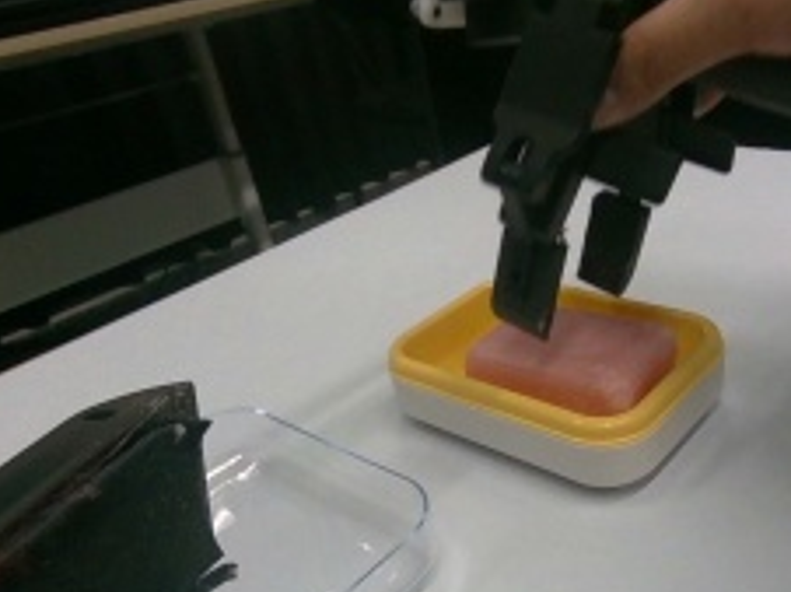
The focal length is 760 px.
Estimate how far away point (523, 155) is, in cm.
23.7
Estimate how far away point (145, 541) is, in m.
0.08
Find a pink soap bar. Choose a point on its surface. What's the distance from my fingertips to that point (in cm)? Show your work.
Where the fingertips would meet: pixel (572, 439), depth: about 11.4 cm
Pink soap bar: pixel (603, 362), depth: about 29.6 cm
Ahead = object depth - fingertip depth = 29.6 - 11.4 = 18.2 cm
Right of the fingertips: about 2.8 cm
Down from the fingertips: about -1.8 cm
Straight-line distance = sqrt(ahead^2 + right^2 + down^2) = sqrt(18.2^2 + 2.8^2 + (-1.8)^2) = 18.5 cm
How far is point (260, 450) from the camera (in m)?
0.35
